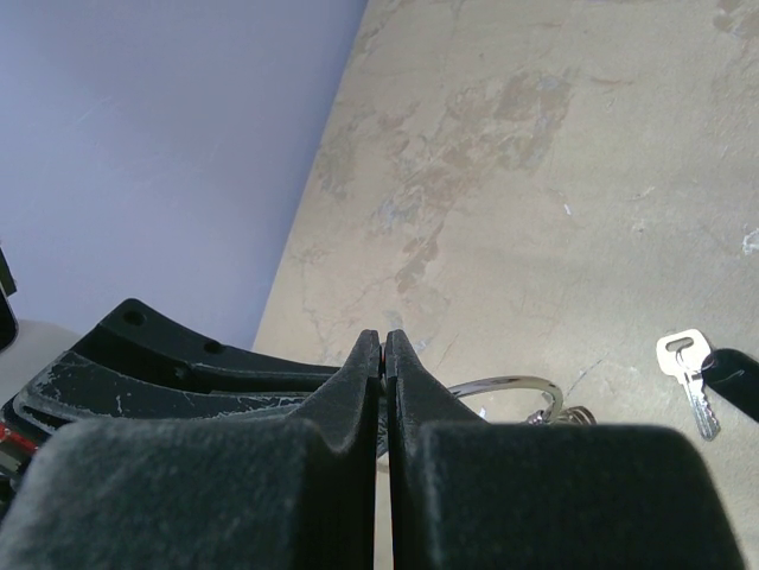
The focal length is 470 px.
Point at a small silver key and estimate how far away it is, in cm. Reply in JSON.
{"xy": [681, 353], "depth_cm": 23.8}
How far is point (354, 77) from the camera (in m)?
0.619
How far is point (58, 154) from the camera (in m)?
0.522
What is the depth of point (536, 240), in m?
0.327
